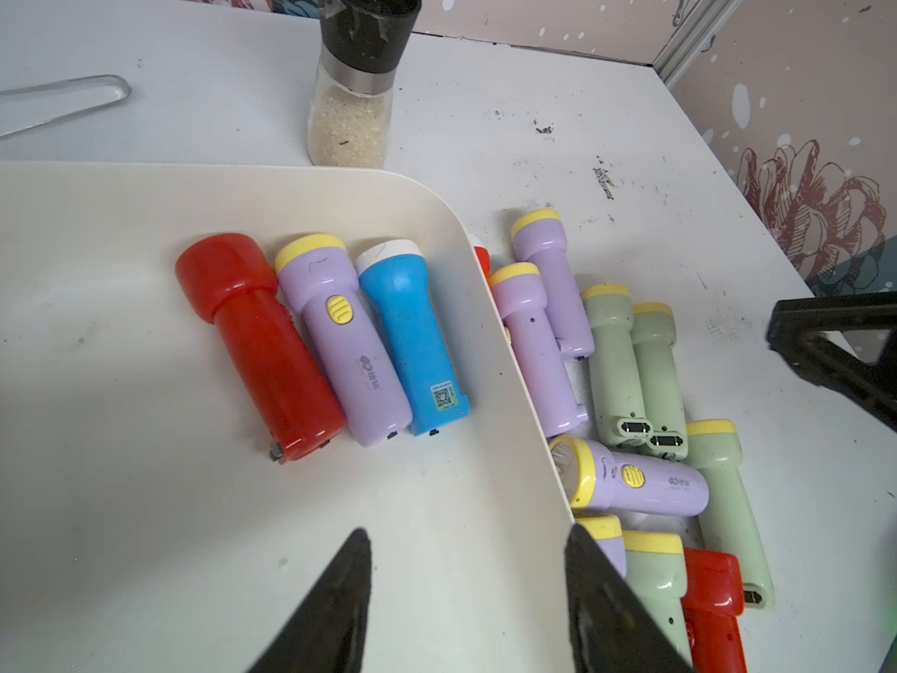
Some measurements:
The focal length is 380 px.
sideways alignment to the red flashlight at pixel (223, 270) - left by 131 mm
the lilac plastic flashlight at pixel (318, 279) along-axis offset from the jaw tips - 149 mm
forward gap from fingertips along the approach axis to the red flashlight at pixel (223, 270) - 135 mm
the lilac plastic flashlight at pixel (318, 279) sideways distance from gripper - left by 86 mm
